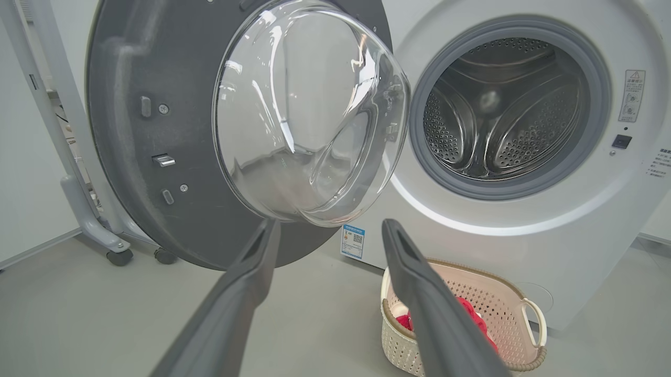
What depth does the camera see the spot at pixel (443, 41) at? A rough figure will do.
18 in.

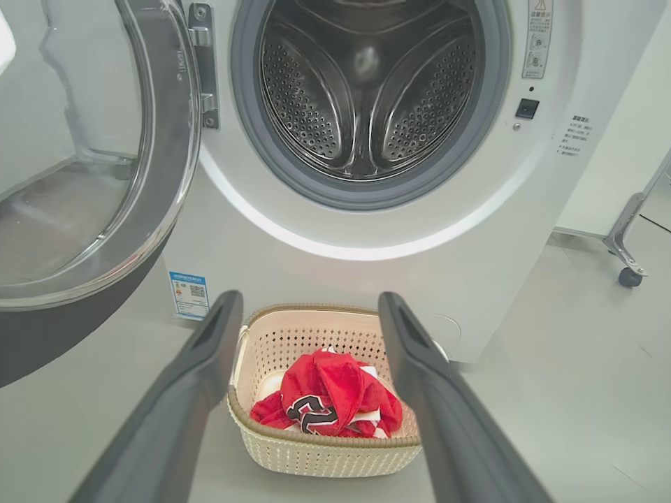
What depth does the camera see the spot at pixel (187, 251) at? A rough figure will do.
22 in.

